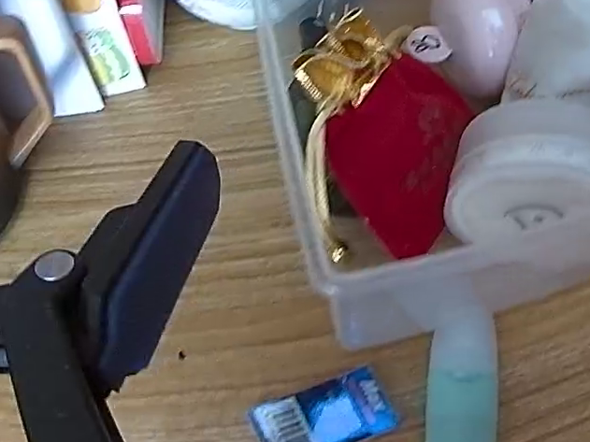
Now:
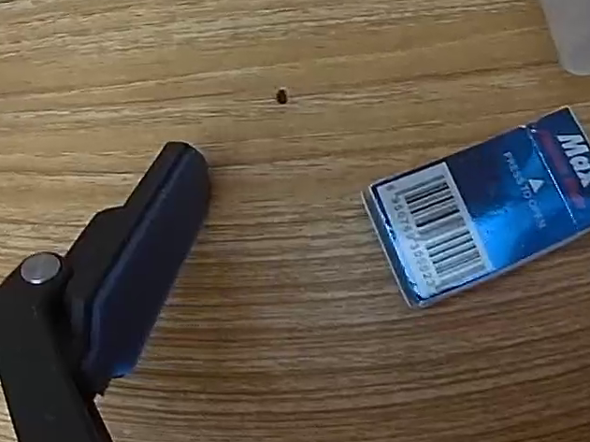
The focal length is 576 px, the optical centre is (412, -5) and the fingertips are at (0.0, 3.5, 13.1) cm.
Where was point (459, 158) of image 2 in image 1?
[301, 394]
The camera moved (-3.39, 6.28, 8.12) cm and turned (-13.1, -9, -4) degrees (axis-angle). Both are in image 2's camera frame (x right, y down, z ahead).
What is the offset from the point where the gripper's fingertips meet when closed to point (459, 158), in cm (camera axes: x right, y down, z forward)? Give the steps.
In image 1: (301, 394)
Lens distortion: too large to triangulate
Depth ≈ 11.4 cm
Right of the camera = (x - centre x) × depth / focal length = (459 - 412) × 11.4 / 576 = 0.9 cm
Down from the camera = (y - centre y) × depth / focal length = (158 - (-5)) × 11.4 / 576 = 3.2 cm
Offset = (right, down, depth) - fingertips = (0.9, 3.2, 11.4) - (0.0, 3.5, 13.1) = (0.9, -0.3, -1.7) cm
Between the fingers? yes
